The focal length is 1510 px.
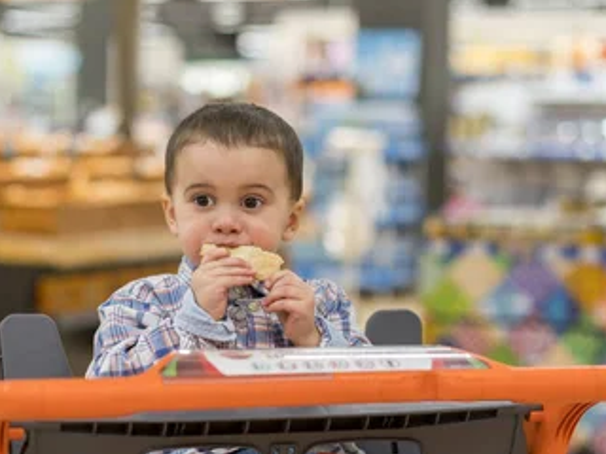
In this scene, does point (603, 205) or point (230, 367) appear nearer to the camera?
point (230, 367)

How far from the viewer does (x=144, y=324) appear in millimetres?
2025

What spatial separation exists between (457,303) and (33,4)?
90.9 feet

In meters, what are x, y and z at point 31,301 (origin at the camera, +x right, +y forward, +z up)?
(-1.23, 6.85, -0.34)

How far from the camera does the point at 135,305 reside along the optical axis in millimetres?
2049

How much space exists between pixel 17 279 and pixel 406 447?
4979 mm

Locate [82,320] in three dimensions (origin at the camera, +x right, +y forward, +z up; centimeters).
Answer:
(-101, 690, -43)

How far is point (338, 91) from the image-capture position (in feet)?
44.2

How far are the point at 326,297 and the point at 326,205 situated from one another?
10.2 meters

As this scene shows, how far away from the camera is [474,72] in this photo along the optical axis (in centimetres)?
1342

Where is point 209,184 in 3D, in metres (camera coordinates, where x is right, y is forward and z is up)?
(-0.12, 1.99, 0.06)

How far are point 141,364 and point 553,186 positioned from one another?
10.3m

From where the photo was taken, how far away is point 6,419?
1492 mm

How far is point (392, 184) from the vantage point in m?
12.4

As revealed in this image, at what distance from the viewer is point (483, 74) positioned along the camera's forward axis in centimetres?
1328

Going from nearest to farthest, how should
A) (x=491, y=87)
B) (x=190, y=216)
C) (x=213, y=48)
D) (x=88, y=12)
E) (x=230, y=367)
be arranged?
(x=230, y=367)
(x=190, y=216)
(x=491, y=87)
(x=88, y=12)
(x=213, y=48)

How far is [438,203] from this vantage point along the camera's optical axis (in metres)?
12.7

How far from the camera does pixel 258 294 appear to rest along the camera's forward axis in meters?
2.06

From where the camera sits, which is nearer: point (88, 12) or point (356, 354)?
point (356, 354)

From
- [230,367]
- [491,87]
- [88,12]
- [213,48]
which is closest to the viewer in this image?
[230,367]

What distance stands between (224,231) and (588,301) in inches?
131

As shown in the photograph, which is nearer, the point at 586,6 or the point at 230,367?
the point at 230,367

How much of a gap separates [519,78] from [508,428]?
11.4 m
